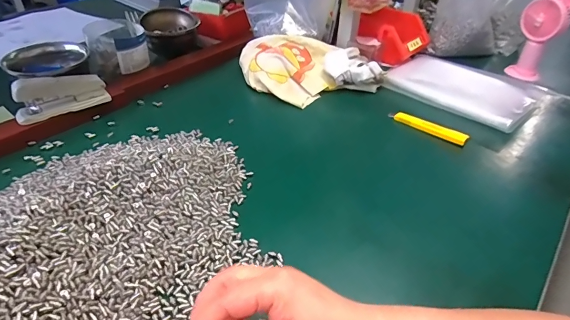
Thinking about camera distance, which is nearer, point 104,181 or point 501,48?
point 104,181

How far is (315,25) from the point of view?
75.1 centimetres

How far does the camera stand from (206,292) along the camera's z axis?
0.901ft

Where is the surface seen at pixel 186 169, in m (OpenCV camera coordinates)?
(-0.123, 0.012, 0.470)

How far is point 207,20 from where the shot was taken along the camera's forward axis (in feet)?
2.681

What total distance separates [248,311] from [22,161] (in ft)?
1.419

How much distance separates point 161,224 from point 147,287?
0.078 meters

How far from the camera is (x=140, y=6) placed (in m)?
1.027

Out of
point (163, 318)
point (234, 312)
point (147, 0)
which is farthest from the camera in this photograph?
point (147, 0)

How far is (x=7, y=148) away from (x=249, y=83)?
382 mm

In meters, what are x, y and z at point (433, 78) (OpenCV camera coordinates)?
(0.270, -0.149, 0.686)

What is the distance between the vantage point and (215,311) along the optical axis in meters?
0.254

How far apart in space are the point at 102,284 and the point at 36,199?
0.134 metres

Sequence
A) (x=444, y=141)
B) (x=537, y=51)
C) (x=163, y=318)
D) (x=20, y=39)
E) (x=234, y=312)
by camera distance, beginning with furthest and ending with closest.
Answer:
(x=20, y=39), (x=537, y=51), (x=444, y=141), (x=163, y=318), (x=234, y=312)

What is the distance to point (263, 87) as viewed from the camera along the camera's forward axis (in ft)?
2.203

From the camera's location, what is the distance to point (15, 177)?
0.483 m

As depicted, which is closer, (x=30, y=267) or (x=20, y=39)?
(x=30, y=267)

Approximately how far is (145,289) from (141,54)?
471 mm

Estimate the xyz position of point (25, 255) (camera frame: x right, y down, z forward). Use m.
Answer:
(-0.240, 0.088, 0.348)

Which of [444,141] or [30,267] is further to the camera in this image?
[444,141]

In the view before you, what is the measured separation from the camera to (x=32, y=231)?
371 millimetres

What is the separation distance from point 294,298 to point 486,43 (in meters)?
0.813

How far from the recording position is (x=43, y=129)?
1.806 ft
